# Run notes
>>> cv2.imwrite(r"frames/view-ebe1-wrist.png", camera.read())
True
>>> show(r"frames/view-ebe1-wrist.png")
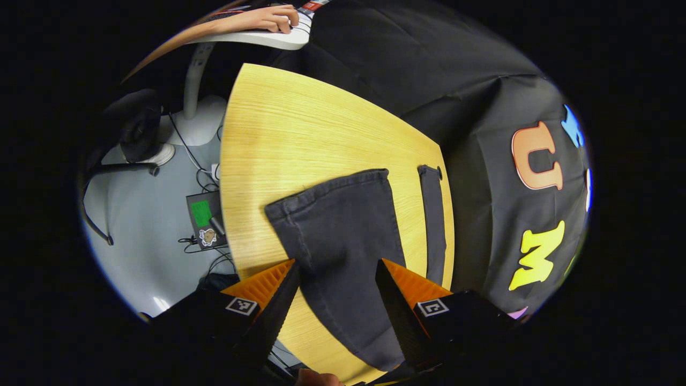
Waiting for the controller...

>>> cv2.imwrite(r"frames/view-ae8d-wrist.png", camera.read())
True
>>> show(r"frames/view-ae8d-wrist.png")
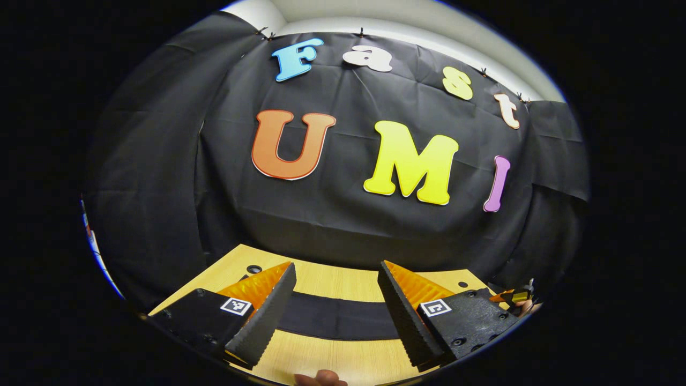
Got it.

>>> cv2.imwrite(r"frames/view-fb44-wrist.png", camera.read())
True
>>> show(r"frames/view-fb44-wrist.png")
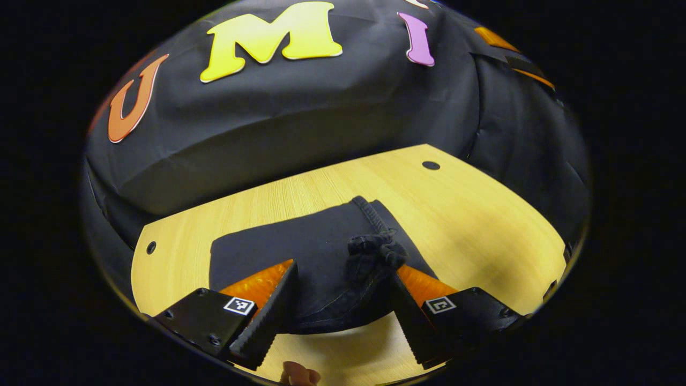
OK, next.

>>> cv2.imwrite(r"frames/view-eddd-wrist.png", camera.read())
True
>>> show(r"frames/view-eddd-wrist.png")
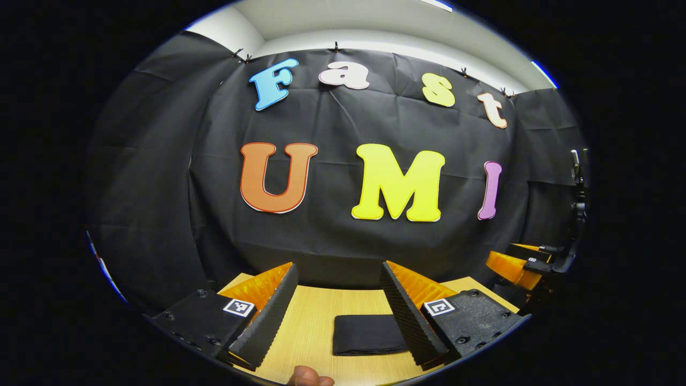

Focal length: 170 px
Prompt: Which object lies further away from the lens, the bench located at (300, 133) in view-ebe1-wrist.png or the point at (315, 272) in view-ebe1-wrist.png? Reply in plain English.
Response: Comparing the point at (315, 272) in view-ebe1-wrist.png and the bench located at (300, 133) in view-ebe1-wrist.png, the more distant object is the bench located at (300, 133) in view-ebe1-wrist.png.

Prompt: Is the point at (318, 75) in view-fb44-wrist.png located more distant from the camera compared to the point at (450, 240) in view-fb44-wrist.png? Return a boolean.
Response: true

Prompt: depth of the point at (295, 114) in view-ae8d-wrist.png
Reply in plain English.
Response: Looking through the camera, the point at (295, 114) in view-ae8d-wrist.png is about 56.8 cm away.

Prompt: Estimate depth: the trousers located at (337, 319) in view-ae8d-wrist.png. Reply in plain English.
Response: The image puts the trousers located at (337, 319) in view-ae8d-wrist.png at a depth of 31.9 cm.

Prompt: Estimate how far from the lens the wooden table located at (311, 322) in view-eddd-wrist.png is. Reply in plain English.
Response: The image puts the wooden table located at (311, 322) in view-eddd-wrist.png at a depth of 40.5 cm.

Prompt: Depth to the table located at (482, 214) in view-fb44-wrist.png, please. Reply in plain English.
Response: Seen from the camera, the table located at (482, 214) in view-fb44-wrist.png lies at a depth of 24.4 cm.

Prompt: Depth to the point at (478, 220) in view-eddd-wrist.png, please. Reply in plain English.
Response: Seen from the camera, the point at (478, 220) in view-eddd-wrist.png lies at a depth of 51.3 cm.

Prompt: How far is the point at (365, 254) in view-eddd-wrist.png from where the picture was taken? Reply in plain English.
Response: The point at (365, 254) in view-eddd-wrist.png is at a depth of 51.3 cm.

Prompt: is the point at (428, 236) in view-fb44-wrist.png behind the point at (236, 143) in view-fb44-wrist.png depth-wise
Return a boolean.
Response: false

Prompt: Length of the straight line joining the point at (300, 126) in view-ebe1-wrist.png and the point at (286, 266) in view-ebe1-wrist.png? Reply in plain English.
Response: distance from the point at (300, 126) in view-ebe1-wrist.png to the point at (286, 266) in view-ebe1-wrist.png is roughly 16.1 cm

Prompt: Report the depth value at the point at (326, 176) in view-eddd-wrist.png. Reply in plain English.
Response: The point at (326, 176) in view-eddd-wrist.png sits 52.7 cm from the camera.

